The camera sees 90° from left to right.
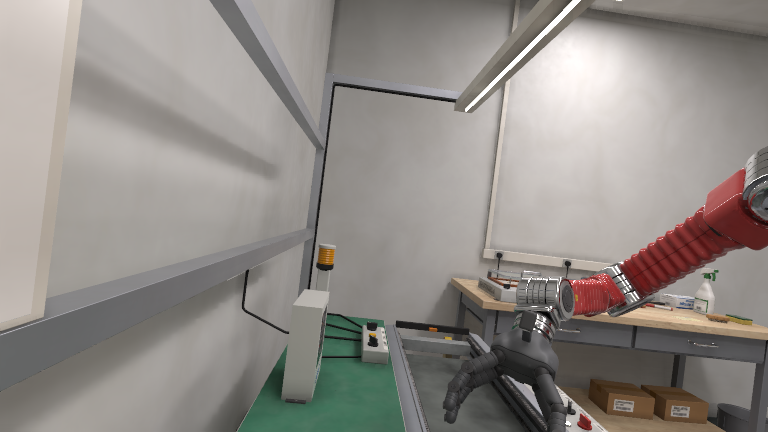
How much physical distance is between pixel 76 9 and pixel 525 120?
2.571 metres

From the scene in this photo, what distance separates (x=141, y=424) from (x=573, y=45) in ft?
9.441

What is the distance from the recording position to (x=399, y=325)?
1428mm

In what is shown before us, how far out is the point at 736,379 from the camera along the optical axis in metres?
2.578

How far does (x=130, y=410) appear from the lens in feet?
2.048

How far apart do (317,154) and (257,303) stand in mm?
581

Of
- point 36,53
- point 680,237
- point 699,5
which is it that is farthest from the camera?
point 699,5

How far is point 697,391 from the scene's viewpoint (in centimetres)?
256.3

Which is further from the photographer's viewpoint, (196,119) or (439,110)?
(439,110)

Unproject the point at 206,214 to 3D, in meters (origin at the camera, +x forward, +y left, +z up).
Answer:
(0.832, 0.386, 0.003)

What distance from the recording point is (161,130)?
2.012 feet

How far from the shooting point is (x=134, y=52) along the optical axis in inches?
20.58

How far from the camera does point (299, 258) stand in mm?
2260

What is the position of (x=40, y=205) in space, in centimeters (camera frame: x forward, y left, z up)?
(20.0, 17.9, 0.5)

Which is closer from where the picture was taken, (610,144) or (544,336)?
(544,336)

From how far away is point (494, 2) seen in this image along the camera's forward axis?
2465 mm

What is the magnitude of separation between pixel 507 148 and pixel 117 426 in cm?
236.7

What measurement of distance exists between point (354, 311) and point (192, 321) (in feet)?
5.452

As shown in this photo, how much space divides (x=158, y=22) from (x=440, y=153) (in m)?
2.012

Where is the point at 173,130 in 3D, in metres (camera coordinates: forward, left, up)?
(0.650, 0.358, 0.145)

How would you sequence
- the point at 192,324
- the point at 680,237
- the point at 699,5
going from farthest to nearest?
the point at 699,5
the point at 192,324
the point at 680,237

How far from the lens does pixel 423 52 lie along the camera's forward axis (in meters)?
2.442

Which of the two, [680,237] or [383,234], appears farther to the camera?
[383,234]
